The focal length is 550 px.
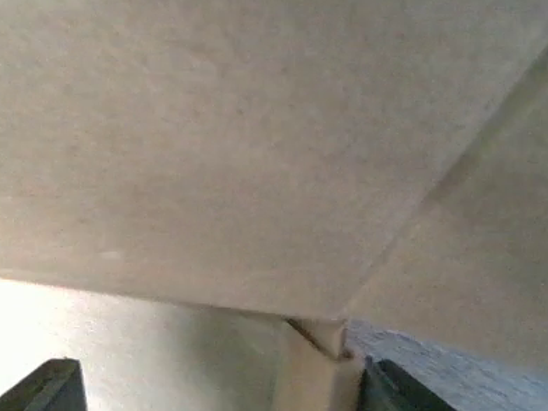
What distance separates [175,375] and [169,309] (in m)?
0.016

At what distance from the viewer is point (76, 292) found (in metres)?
0.130

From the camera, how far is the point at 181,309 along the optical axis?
0.442ft

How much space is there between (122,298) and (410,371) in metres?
0.075

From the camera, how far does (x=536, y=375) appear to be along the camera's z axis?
0.485ft

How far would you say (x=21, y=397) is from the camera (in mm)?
74

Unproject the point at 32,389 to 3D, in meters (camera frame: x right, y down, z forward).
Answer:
(-0.036, 0.027, 0.078)

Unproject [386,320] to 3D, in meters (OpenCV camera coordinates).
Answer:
(0.028, 0.029, 0.143)

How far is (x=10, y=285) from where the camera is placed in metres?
0.128

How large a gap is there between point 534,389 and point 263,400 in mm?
70

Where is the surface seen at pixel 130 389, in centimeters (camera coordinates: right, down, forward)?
(-3.6, 4.6, 13.3)

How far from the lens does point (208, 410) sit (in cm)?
13.6

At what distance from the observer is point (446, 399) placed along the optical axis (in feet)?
0.475

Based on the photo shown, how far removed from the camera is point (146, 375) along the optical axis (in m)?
0.133

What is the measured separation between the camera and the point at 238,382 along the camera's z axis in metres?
0.137

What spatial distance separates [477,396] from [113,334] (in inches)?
3.68
